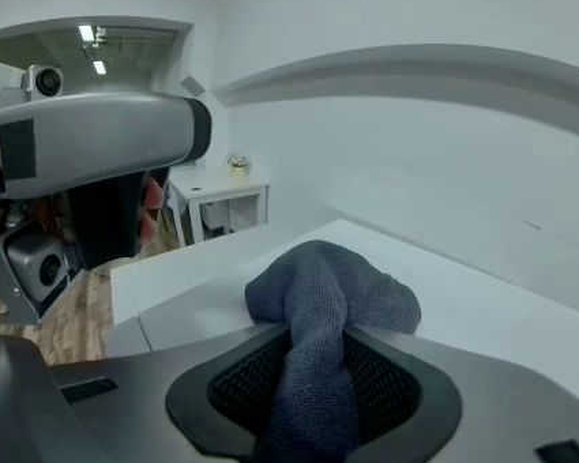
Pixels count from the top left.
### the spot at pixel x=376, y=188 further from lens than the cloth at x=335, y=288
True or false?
True.

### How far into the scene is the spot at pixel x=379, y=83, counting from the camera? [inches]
Around 28 inches.

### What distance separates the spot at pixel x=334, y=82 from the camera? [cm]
Around 85 centimetres.

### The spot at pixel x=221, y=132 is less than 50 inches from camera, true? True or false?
False.

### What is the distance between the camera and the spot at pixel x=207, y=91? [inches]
Around 63 inches.

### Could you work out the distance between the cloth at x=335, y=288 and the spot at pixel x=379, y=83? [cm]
Around 95 centimetres.

